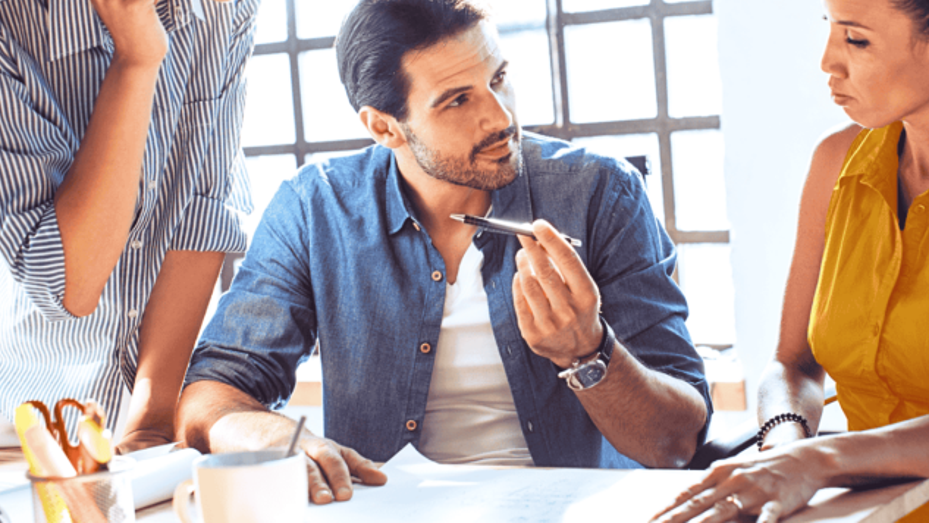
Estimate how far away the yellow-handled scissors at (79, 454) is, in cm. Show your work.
Edges: (34, 400), (89, 474)
Actual size parallel to the image plane: about 7.7 cm
Apparent size = sqrt((89 - 34)^2 + (474 - 400)^2) = 92 px
Focal length: about 1070 px
Distance from the camera = focal length * actual size / apparent size = 1070 * 7.7 / 92 = 89.6 cm
